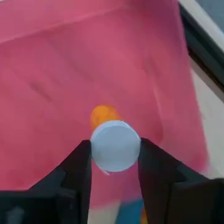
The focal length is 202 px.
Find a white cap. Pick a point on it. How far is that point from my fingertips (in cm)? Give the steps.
Where the fingertips would meet: pixel (104, 147), depth: about 10.9 cm
White cap: pixel (114, 144), depth: about 10.3 cm
Forward = object depth - fingertip depth = 10.3 - 10.9 = -0.6 cm
Right of the fingertips: about 0.5 cm
Down from the fingertips: about -0.2 cm
Straight-line distance = sqrt(forward^2 + right^2 + down^2) = sqrt((-0.6)^2 + 0.5^2 + (-0.2)^2) = 0.8 cm
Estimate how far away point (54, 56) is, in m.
0.229
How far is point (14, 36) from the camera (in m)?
0.223
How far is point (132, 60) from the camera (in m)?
0.235
